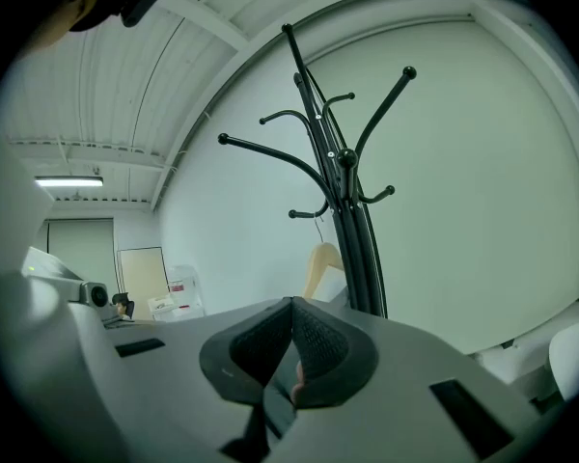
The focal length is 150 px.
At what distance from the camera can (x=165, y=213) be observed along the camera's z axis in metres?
2.18

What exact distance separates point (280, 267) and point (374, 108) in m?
0.92

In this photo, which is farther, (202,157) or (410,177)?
(202,157)

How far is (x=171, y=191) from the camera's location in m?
1.91

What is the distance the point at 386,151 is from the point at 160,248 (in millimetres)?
3915

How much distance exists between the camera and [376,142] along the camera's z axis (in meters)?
0.54

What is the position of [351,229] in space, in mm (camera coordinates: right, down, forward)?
(103, -4, 229)

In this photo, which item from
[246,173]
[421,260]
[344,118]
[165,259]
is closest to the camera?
[421,260]

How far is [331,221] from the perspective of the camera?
1.726 feet

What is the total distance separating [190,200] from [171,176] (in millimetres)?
1212

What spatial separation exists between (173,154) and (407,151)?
2.37 m

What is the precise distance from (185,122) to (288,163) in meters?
1.42

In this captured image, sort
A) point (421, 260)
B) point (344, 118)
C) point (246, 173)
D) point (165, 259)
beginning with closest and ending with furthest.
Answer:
point (421, 260) → point (344, 118) → point (246, 173) → point (165, 259)

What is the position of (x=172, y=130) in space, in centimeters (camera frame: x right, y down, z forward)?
(-146.8, -124.0, 129.1)

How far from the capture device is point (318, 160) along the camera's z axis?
10.12 inches

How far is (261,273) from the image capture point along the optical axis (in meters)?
0.76

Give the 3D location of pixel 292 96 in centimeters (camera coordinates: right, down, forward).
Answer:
(1.5, -71.2, 59.9)

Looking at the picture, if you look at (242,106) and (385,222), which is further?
(242,106)

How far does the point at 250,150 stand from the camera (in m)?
0.79

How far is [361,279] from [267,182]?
24.90 inches

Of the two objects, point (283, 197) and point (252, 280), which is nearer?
point (283, 197)

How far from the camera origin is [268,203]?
711mm

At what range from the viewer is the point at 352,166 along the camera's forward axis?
127 mm
